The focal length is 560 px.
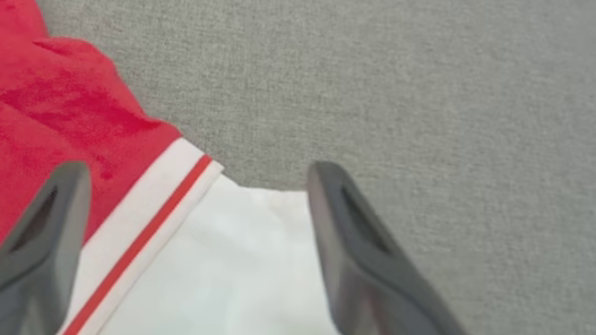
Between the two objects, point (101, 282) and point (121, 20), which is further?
point (121, 20)

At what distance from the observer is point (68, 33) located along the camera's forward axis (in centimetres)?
21.5

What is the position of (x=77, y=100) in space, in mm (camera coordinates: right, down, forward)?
(-78, -24, 186)

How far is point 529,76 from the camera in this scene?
0.964ft

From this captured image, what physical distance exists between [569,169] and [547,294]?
0.218 feet

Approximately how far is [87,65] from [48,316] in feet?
0.425

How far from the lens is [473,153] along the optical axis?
0.830 ft

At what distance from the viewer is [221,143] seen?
213 mm

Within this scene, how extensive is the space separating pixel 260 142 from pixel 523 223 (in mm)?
111

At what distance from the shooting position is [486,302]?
8.59 inches

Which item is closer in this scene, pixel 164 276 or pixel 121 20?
pixel 164 276

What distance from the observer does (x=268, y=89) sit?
0.234 meters

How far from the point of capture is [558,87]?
29.7 centimetres

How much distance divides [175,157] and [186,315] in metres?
0.052

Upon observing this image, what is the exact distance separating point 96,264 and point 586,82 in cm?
26.1

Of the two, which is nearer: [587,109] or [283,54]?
[283,54]

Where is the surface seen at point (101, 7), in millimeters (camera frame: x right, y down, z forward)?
(-85, -70, 228)

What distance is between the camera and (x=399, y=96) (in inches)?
10.07

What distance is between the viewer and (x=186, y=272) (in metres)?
0.176

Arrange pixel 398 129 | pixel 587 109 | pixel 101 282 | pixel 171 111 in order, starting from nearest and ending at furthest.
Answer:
pixel 101 282
pixel 171 111
pixel 398 129
pixel 587 109

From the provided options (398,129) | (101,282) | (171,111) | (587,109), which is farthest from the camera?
(587,109)

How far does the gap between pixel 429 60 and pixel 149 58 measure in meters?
0.132

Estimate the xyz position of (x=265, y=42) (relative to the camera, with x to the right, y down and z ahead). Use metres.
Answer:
(-0.015, -0.056, 0.247)
